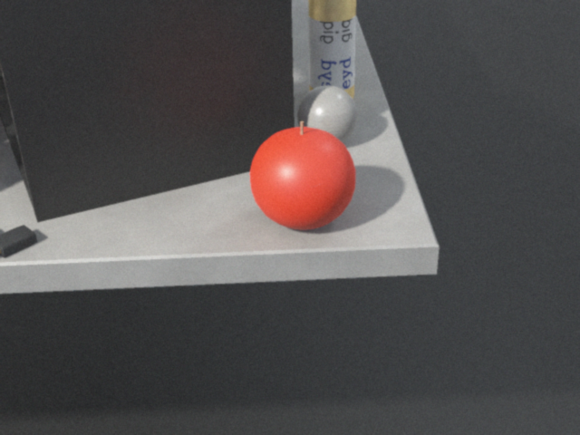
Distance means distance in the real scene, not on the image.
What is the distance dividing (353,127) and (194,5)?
19.6cm

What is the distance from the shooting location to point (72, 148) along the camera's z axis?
24.94 inches

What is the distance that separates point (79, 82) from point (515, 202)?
56.09 inches

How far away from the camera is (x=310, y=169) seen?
0.586 m

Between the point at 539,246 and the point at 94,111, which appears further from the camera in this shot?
the point at 539,246

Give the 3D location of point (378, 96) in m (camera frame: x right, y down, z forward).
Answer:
(0.095, -0.130, 0.852)

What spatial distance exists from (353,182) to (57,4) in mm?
255

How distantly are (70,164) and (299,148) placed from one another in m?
0.190

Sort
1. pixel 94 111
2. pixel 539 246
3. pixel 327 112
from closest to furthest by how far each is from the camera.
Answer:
1. pixel 94 111
2. pixel 327 112
3. pixel 539 246

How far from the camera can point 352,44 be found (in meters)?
0.812

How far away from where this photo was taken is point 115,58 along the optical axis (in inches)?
24.14

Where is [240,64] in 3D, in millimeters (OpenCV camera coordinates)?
(-41, -127, 661)

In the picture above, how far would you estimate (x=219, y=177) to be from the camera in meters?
0.706

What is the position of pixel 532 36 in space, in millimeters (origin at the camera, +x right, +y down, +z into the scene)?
(855, -638, 2799)

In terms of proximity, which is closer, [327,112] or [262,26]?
[262,26]

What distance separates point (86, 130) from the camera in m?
0.632

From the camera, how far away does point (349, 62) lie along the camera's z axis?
0.818 m

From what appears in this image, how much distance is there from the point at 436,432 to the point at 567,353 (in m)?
0.317

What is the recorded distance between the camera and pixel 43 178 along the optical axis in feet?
2.087

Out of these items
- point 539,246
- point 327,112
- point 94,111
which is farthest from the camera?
point 539,246

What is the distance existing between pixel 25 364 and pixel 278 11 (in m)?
1.001

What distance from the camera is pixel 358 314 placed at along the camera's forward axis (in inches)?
59.89
